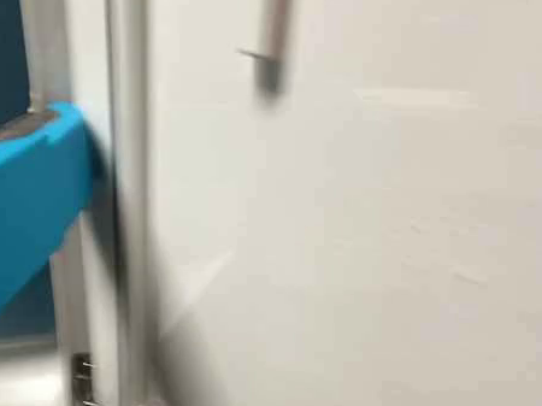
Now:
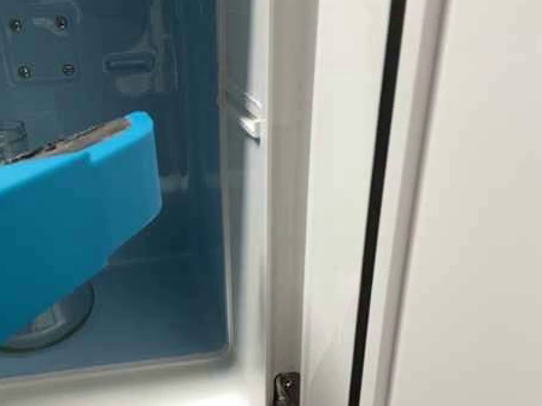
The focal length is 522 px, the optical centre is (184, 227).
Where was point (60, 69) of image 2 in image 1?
out of view
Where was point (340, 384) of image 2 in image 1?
[113, 362]
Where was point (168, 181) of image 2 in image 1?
hidden
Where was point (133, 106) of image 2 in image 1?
out of view
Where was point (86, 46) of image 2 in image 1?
out of view
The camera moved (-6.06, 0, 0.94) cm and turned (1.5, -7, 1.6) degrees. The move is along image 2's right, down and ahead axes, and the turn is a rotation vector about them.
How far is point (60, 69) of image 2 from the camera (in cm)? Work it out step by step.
Same point in image 1: out of view, so can't triangulate
Depth by eye: about 35.5 cm
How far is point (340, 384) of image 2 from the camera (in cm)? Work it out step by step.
Same point in image 1: (113, 362)
Lens distortion: small
Corrected for the turn = (113, 362) rotated by (-1.5, 7, -1.6) degrees = (181, 377)
Parallax in x = 181 - 340 = -159 px
Pixels from centre = 181 - 184 = -3 px
Depth = (focal length * move right - pixels from centre * move ahead) / parallax = (522 * (-6.06) - (-3) * 0.94) / (-159) = (-3163.32 - (-2.82)) / (-159) = -3160.5 / (-159) = 19.9 cm
